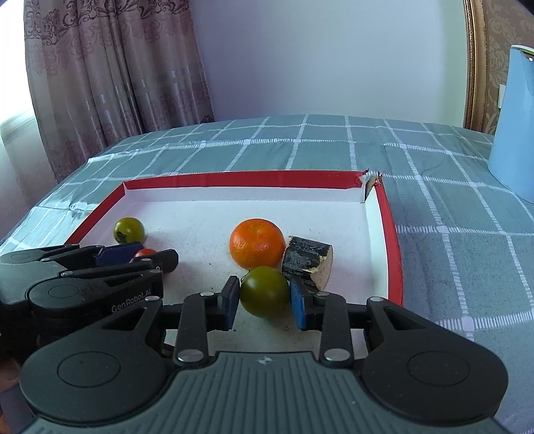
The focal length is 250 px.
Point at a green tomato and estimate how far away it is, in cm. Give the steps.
Pixel: (264, 294)
Edges: (245, 276), (283, 308)
Size in the image = √((283 − 245)² + (308 − 276)²) = 50 px
True size ≈ 2.8 cm
Distance from the camera = focal length × true size ÷ size in the image = 250 × 2.8 ÷ 50 = 14.0 cm
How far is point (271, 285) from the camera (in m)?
0.133
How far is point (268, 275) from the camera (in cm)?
13.7
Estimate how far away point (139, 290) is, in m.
0.128
